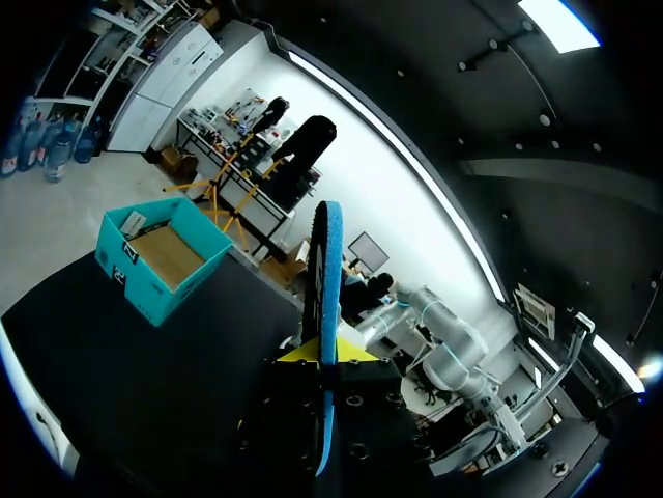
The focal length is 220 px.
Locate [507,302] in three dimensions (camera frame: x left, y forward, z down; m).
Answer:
(-3.712, 3.391, 1.007)

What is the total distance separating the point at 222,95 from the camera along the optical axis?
2565 millimetres

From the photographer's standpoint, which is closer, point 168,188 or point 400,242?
point 168,188

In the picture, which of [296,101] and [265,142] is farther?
[296,101]

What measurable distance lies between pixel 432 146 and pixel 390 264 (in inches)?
77.99

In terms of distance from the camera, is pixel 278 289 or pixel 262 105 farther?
pixel 262 105

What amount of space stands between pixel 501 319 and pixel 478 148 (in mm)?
4315

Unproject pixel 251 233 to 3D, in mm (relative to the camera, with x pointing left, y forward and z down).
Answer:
(1252, 3331, -323)

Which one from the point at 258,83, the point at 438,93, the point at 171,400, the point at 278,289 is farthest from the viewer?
the point at 258,83

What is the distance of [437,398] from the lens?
132.15 inches

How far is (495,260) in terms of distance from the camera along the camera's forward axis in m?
3.170

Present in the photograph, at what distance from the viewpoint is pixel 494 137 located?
1.830m

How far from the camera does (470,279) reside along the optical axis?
372.8 cm

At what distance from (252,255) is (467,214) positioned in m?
3.309

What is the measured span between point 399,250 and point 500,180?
6.846 ft

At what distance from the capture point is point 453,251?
3534mm

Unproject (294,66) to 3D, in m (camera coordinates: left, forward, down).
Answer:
(0.564, 2.535, -3.014)

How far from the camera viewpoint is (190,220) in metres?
0.713

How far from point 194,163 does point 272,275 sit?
91.19 inches

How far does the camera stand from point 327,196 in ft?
10.380

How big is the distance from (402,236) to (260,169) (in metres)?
2.384

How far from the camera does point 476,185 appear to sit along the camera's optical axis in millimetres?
2758

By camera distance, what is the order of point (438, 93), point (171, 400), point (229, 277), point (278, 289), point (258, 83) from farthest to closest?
1. point (258, 83)
2. point (438, 93)
3. point (278, 289)
4. point (229, 277)
5. point (171, 400)
